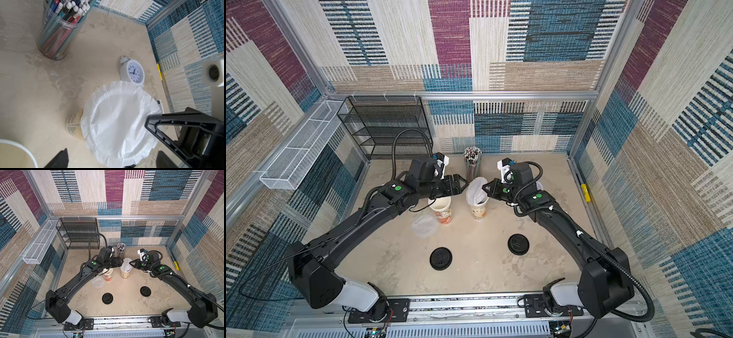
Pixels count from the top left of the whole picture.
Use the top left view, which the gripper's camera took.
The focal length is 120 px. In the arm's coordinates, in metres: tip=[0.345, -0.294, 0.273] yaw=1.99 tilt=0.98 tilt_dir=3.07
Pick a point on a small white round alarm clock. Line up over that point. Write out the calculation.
Small white round alarm clock: pixel (133, 72)
Where the gripper would land: (52, 144)
Error right in the image ≈ 0.261 m
Error up in the image ≈ 0.252 m
Image right, in the arm's axes = (cos(yaw), sin(yaw)) = (cos(1.99), sin(1.99)) = (-0.407, 0.913)
Image up, in the arm's axes = (-sin(yaw), cos(yaw)) = (-0.913, -0.407)
Move = error right * image right + error up * image up = 0.261 * (-0.407, 0.913) + 0.252 * (-0.913, -0.407) = (-0.336, 0.136) m
Target = tip + move = (0.345, -0.294) + (-0.336, 0.136) = (0.009, -0.158) m
Length of the move = sqrt((-0.336)^2 + 0.136^2) = 0.362 m
Already lined up (within 0.02 m)? 0.362 >= 0.02, so no
